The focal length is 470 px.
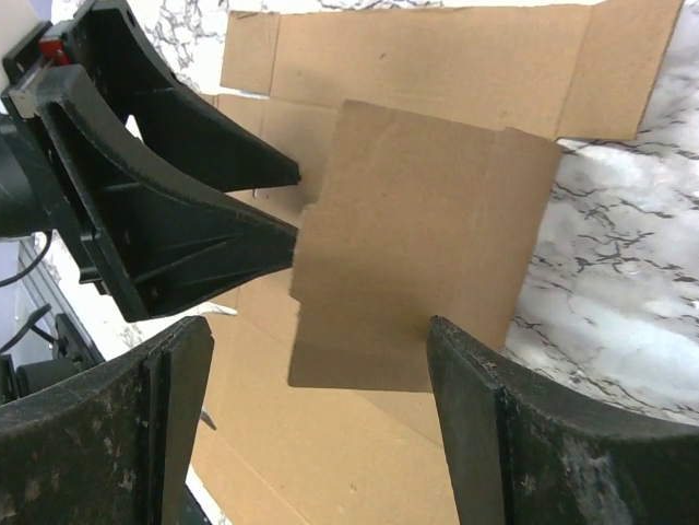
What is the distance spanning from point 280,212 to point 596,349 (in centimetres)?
18.4

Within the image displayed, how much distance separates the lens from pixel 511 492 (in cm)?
7.8

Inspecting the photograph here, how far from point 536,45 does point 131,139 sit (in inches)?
6.09

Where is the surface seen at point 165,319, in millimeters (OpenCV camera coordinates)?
(-157, 49, 398)

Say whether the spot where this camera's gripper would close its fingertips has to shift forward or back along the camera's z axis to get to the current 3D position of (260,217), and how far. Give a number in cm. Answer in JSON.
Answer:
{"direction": "forward", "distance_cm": 5.0}

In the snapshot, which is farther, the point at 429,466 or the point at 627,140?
the point at 429,466

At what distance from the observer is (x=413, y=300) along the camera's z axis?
147mm

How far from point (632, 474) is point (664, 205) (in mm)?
140

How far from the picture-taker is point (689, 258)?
156 mm

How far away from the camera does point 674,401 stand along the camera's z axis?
0.16 m

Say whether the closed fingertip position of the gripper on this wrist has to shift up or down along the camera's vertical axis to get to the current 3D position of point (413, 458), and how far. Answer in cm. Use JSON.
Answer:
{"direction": "down", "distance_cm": 7.7}

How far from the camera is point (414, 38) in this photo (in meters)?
0.22

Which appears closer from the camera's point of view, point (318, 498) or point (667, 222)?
point (667, 222)

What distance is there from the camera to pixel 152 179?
0.531 ft

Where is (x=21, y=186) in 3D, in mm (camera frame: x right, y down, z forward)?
(-128, -29, 178)

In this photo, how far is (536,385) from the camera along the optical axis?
8.9cm

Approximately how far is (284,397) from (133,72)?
0.20 meters

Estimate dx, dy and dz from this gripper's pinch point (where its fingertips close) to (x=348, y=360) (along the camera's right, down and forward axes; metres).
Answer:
(0.010, 0.011, 0.000)

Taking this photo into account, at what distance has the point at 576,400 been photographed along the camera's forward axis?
3.19 inches

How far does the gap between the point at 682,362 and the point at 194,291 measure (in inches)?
7.31

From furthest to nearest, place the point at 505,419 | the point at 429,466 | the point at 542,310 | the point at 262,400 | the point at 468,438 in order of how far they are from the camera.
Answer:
the point at 262,400 → the point at 429,466 → the point at 542,310 → the point at 468,438 → the point at 505,419

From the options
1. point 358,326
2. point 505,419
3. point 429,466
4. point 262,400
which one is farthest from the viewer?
point 262,400

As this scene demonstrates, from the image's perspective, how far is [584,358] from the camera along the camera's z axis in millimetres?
179

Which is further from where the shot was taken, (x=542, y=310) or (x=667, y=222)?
(x=542, y=310)

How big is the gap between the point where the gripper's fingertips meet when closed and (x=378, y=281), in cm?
2.5

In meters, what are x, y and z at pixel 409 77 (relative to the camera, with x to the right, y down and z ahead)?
(0.028, -0.086, 0.222)

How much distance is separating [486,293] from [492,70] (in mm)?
94
